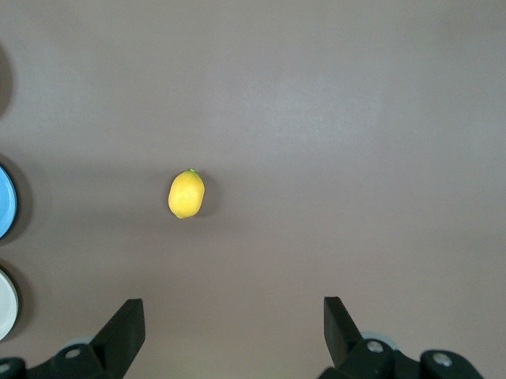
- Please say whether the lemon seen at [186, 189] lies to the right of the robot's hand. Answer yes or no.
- no
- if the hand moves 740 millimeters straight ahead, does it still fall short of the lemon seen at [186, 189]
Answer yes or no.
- no
